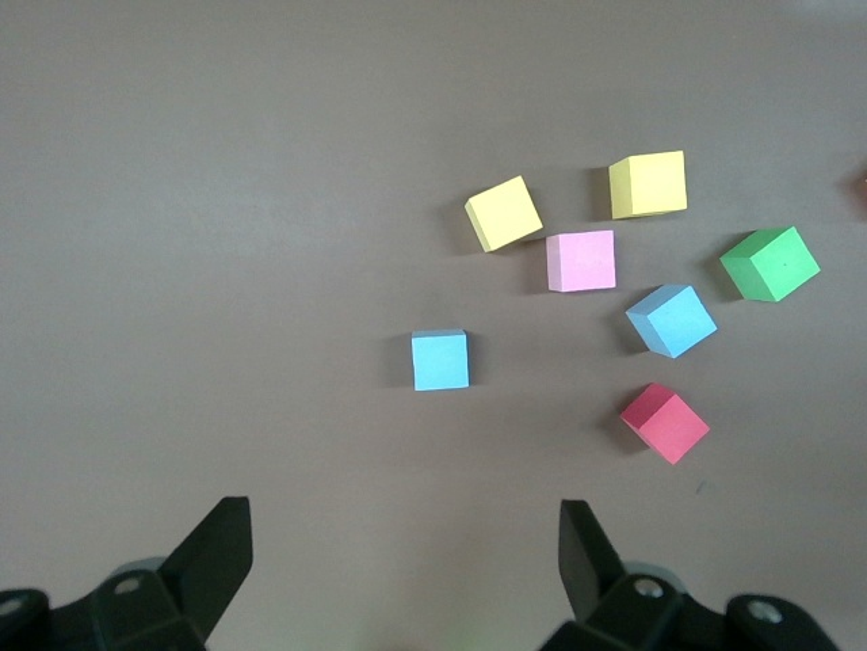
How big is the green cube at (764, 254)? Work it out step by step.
True span ≈ 8.0 cm
Opposite edges: (751, 235), (789, 292)
Span in the image = √((789 - 751)² + (292 - 235)²) = 69 px
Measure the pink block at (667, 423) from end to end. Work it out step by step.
True span ≈ 8.0 cm
Opposite edges: (639, 396), (690, 446)
Span in the image = √((690 - 639)² + (446 - 396)²) = 71 px
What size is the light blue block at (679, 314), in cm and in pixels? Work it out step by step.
True span ≈ 7.4 cm
Opposite edges: (643, 338), (700, 301)
Span in the image = √((700 - 643)² + (338 - 301)²) = 68 px
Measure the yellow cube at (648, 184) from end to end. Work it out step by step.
True span ≈ 7.7 cm
Opposite edges: (611, 188), (684, 181)
Span in the image = √((684 - 611)² + (188 - 181)²) = 73 px
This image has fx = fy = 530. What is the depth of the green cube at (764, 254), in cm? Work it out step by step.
Depth = focal length · true span / span in the image = 530 · 8.0 / 69 = 61.4 cm
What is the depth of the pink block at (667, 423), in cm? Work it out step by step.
Depth = focal length · true span / span in the image = 530 · 8.0 / 71 = 59.7 cm
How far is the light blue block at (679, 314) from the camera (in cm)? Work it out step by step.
Depth = focal length · true span / span in the image = 530 · 7.4 / 68 = 57.7 cm
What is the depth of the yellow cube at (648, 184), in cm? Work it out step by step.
Depth = focal length · true span / span in the image = 530 · 7.7 / 73 = 55.9 cm
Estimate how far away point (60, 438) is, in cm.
63.6
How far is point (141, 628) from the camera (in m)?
0.088
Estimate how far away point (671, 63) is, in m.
0.610
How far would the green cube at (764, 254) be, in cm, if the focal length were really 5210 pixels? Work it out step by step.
Depth = focal length · true span / span in the image = 5210 · 8.0 / 69 = 604.1 cm
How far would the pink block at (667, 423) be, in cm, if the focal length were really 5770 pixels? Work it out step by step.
Depth = focal length · true span / span in the image = 5770 · 8.0 / 71 = 650.1 cm
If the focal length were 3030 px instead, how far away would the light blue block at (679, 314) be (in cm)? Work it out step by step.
Depth = focal length · true span / span in the image = 3030 · 7.4 / 68 = 329.7 cm
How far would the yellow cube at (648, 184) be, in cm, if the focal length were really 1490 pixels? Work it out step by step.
Depth = focal length · true span / span in the image = 1490 · 7.7 / 73 = 157.2 cm
